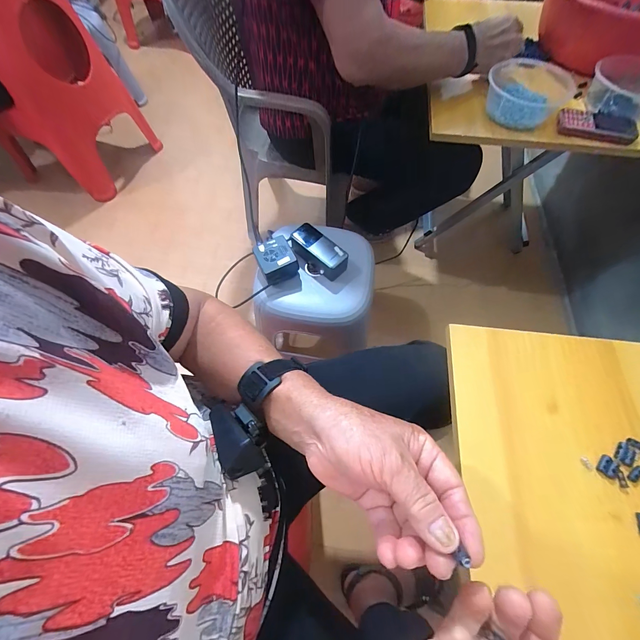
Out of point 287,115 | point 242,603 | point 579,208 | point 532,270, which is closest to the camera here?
point 242,603

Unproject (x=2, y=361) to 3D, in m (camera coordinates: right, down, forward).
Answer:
(-0.140, 0.018, 0.132)

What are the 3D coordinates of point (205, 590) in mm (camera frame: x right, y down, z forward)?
(-76, 181, 201)

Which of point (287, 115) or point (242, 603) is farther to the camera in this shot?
point (287, 115)

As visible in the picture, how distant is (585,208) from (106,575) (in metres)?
1.358

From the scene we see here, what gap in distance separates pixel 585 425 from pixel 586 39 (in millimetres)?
718

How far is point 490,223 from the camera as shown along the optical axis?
1.188 meters

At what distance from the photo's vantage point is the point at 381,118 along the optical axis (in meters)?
0.686

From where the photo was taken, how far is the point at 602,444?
31.3 centimetres

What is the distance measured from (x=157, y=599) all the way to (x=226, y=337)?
0.185 metres

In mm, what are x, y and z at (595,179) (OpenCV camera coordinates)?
(839, -428, 915)

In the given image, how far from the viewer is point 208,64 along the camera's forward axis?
0.543 meters

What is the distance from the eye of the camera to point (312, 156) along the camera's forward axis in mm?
793

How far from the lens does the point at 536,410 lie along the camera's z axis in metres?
0.334

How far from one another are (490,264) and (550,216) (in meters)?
0.263

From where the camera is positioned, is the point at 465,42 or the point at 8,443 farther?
the point at 465,42

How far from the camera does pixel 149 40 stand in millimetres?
1533

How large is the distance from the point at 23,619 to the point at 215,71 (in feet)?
2.357

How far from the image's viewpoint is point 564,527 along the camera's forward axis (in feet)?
0.940

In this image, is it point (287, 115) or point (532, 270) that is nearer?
point (287, 115)

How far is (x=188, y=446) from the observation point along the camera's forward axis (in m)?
0.199

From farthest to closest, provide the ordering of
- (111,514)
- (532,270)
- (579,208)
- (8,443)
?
(532,270) > (579,208) > (111,514) > (8,443)

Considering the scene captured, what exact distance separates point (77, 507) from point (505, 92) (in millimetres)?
802
